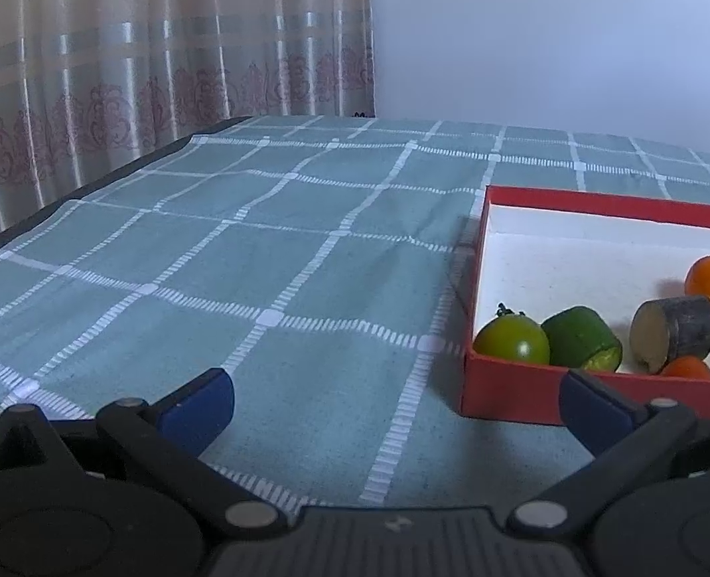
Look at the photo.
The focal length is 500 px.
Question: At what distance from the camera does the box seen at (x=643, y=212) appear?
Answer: 30 cm.

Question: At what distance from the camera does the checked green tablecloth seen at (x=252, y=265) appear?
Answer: 31 cm.

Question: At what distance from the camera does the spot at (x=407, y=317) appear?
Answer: 26 cm.

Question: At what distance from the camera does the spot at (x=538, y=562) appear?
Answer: 5 cm.

